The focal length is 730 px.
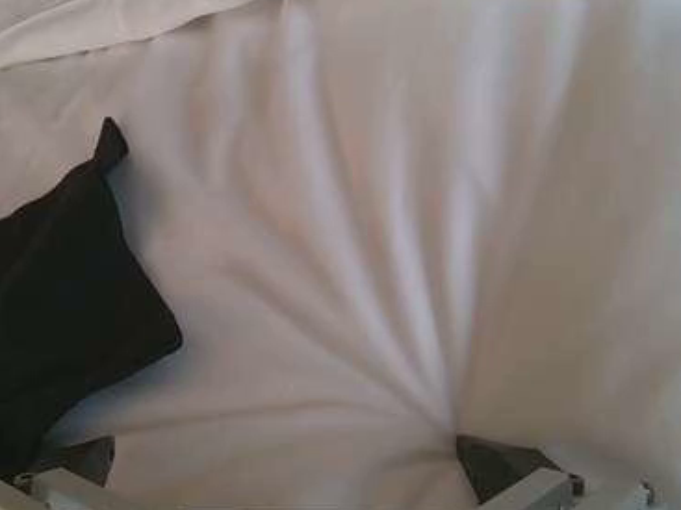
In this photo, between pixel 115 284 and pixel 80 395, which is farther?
pixel 115 284

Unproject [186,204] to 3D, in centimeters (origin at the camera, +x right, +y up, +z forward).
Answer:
(-6.1, 2.0, 28.3)

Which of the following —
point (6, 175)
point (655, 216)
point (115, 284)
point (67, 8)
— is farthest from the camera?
point (67, 8)

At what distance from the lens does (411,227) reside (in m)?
0.222

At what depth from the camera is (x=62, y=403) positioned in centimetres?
23.8

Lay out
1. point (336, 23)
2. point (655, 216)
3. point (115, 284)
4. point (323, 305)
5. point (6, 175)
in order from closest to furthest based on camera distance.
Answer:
point (655, 216)
point (323, 305)
point (115, 284)
point (336, 23)
point (6, 175)

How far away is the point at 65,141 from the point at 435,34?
0.201 m

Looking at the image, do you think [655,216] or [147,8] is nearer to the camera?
[655,216]

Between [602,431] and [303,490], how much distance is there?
3.08 inches

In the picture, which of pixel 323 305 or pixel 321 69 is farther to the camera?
pixel 321 69

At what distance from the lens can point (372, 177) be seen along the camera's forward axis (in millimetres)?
242

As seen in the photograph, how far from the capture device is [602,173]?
8.06 inches

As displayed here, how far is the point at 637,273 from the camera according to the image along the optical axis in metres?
0.186

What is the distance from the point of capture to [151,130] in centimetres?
33.1

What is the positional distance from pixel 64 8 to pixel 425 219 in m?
0.328

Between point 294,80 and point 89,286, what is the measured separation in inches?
4.56

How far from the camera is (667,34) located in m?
0.226

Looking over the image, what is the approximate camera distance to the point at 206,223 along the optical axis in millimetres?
269

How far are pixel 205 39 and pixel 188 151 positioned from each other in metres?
0.086

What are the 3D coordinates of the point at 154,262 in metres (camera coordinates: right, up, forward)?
(-0.070, -0.003, 0.269)

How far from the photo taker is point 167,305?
0.252 meters

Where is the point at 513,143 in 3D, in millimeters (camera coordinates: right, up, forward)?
(50, 33, 223)

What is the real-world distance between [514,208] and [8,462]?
18.6 centimetres
